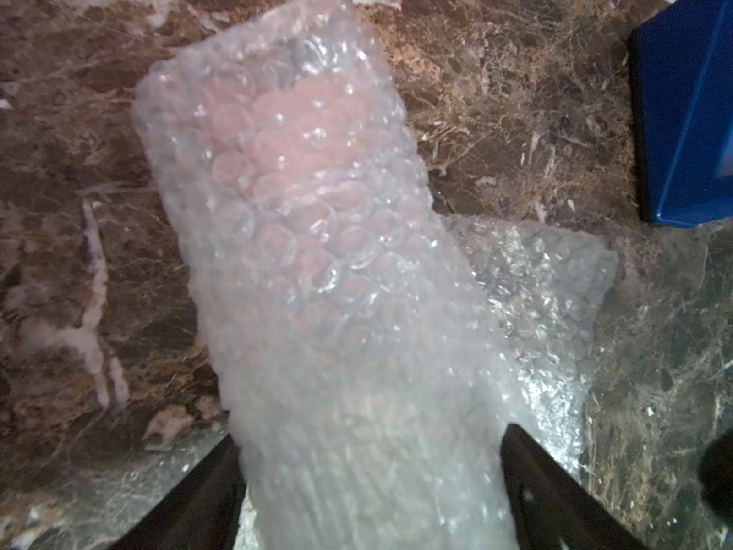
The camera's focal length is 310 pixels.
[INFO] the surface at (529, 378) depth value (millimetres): 182
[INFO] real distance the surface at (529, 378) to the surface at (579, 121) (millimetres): 172
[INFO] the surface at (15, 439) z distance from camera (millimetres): 106
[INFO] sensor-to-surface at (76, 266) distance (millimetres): 114
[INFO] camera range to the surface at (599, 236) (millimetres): 213
